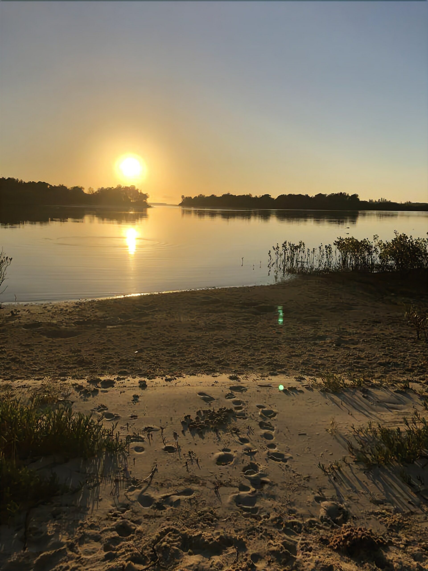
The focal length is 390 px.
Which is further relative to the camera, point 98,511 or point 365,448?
point 365,448

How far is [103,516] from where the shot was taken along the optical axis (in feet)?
10.2

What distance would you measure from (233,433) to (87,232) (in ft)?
114

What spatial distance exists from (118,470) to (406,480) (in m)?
2.69

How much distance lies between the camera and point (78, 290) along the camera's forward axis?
14289 mm

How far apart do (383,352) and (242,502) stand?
5.33m

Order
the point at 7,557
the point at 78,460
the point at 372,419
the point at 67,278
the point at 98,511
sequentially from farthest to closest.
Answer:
the point at 67,278
the point at 372,419
the point at 78,460
the point at 98,511
the point at 7,557

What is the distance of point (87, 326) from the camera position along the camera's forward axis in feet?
31.0

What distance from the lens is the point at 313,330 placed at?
9.26 meters

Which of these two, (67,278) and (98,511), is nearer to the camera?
(98,511)

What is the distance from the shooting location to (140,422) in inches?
181

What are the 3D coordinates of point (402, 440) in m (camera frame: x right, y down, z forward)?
(1.96, 1.61, 4.02)

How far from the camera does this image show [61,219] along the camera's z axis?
5222 centimetres

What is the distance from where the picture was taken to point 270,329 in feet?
30.6

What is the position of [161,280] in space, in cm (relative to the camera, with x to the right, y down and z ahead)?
(-227, -21, 1661)

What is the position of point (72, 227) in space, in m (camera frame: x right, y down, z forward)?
(-15.11, -6.18, 41.16)

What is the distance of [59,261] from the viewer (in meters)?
20.4

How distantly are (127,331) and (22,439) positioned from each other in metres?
5.29

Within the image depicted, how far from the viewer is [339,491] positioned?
11.4 feet

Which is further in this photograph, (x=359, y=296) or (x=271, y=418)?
(x=359, y=296)

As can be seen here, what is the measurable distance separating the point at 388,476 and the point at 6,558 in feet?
10.7

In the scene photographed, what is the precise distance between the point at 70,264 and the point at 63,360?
1351cm

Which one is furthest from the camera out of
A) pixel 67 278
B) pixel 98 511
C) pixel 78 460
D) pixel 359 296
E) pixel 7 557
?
pixel 67 278
